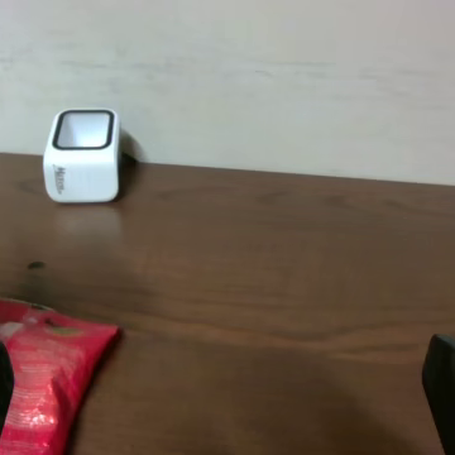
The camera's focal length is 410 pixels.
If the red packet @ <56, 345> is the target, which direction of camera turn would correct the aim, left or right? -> Left.
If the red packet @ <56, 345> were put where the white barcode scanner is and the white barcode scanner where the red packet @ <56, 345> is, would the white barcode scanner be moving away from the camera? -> No.
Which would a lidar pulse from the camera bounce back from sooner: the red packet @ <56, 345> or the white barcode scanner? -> The red packet.
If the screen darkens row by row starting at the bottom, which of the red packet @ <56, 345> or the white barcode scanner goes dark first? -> The red packet.
